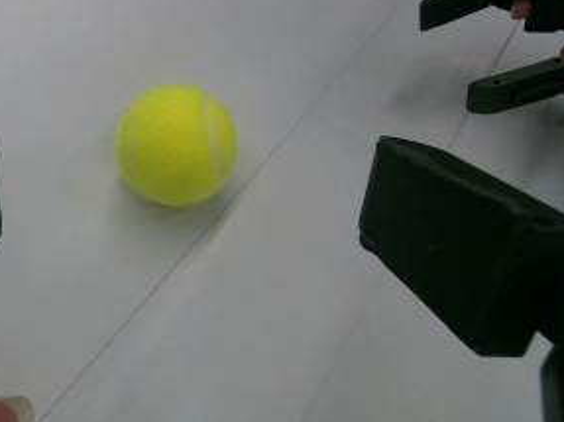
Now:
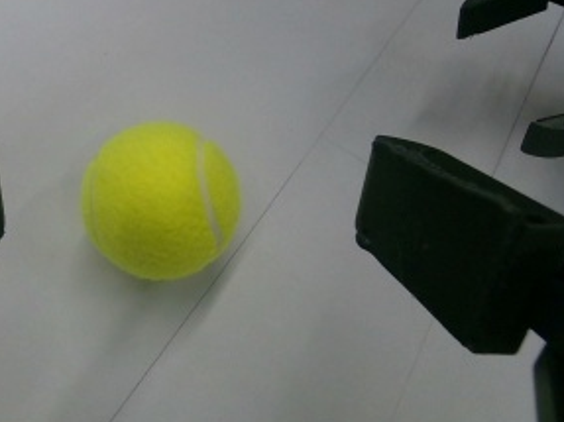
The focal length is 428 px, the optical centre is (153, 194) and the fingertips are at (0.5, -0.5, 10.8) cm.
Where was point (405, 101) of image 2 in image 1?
[380, 86]
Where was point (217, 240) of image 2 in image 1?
[220, 166]
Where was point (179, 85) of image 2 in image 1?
[190, 70]
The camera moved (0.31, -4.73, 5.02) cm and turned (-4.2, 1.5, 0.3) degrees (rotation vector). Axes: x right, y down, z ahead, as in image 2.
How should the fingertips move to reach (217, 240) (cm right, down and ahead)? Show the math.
Same point in image 1: (220, 166)
Lens distortion: small
Without the rotation = (220, 166) rotated by (4.2, -1.5, -0.3) degrees = (209, 134)
Parallax in y = 134 − 240 = -106 px
Pixels from centre = 134 − 194 = -60 px
Depth = (focal length × move down − pixels from centre × move ahead) ÷ parallax = (428 × (-4.73) − (-60) × 5.02) ÷ (-106) = (-2024.44 − (-301.2)) ÷ (-106) = -1723.24 ÷ (-106) = 16.3 cm
Right of the camera = (x − centre x) × depth ÷ focal length = (217 − 153) × 16.3 ÷ 428 = 2.4 cm
Down from the camera = (y − centre y) × depth ÷ focal length = (240 − 194) × 16.3 ÷ 428 = 1.8 cm
Offset = (right, down, depth) − fingertips = (2.4, 1.8, 16.3) − (0.5, -0.5, 10.8) = (1.9, 2.3, 5.5) cm
If I closed now, would that point be between the fingertips? no
